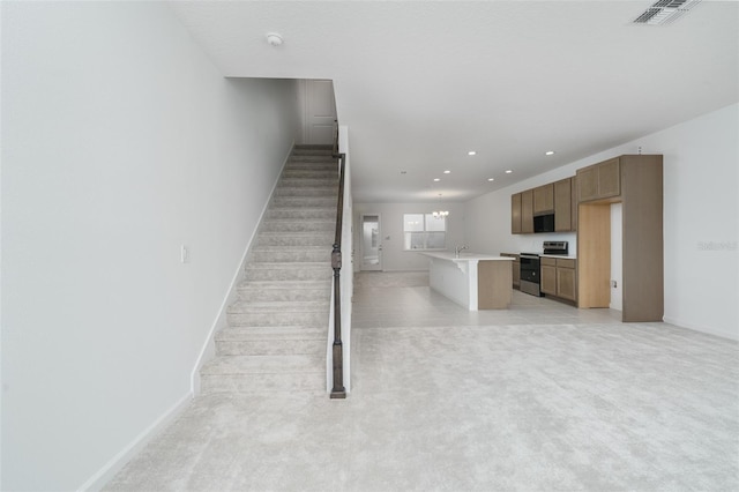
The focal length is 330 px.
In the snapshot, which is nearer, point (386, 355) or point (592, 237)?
point (386, 355)

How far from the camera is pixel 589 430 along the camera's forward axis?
1984 mm

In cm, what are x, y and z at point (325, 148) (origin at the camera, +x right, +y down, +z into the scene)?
(-87, -190, 636)

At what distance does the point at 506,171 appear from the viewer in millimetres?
6957

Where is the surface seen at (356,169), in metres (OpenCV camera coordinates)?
(-0.27, -1.55, 6.59)

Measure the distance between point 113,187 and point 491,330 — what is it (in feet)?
13.3

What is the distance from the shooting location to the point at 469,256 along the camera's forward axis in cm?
609

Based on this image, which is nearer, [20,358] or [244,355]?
[20,358]

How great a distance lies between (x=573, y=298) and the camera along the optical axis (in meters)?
5.71

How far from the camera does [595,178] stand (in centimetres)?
507

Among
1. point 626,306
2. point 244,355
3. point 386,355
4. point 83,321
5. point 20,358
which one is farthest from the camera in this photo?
point 626,306

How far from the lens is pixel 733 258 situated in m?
3.70

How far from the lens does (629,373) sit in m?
2.81

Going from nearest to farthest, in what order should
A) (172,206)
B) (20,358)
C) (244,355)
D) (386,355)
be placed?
1. (20,358)
2. (172,206)
3. (244,355)
4. (386,355)

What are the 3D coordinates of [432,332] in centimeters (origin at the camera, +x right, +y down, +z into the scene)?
(80, 109, 414)

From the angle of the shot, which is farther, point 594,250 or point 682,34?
point 594,250

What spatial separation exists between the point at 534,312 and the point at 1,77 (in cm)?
594

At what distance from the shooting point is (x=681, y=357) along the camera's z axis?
10.4ft

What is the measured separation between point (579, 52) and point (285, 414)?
3497mm

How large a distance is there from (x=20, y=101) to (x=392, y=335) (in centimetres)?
360

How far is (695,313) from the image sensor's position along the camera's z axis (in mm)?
4113

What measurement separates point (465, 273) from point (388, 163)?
8.19 ft

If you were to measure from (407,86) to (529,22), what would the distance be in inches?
46.8
